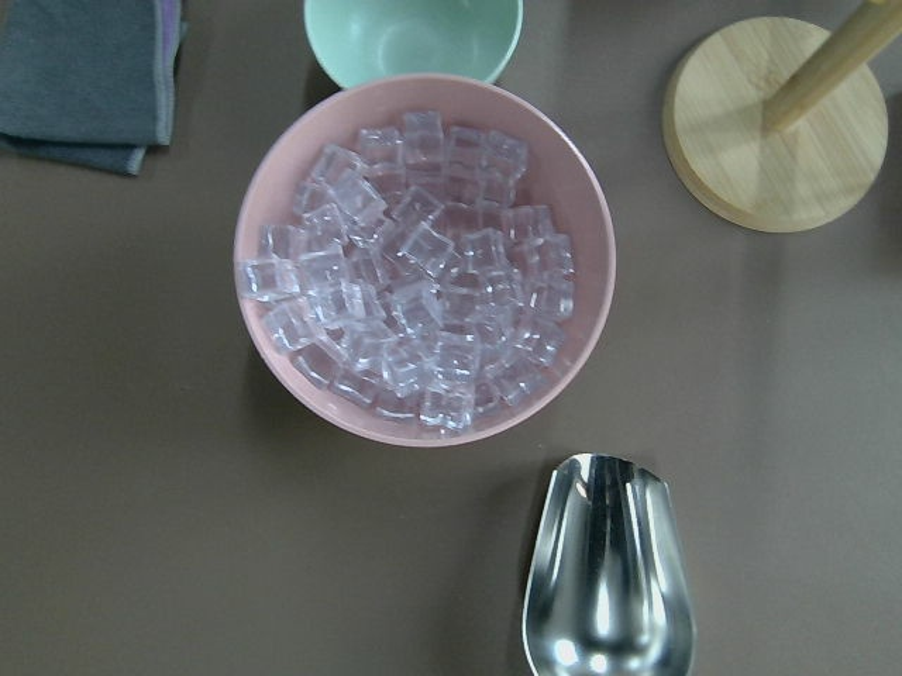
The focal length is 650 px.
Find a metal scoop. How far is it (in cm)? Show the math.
Pixel: (609, 609)
Opposite edges: (532, 564), (681, 564)
Size in the image = 681 - 532 = 149 px
Real size ≈ 8.9 cm
Depth = focal length × real size / size in the image = 650 × 8.9 / 149 = 38.8 cm
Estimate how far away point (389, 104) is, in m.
0.367
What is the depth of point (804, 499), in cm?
41.4
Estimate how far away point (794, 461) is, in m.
0.417
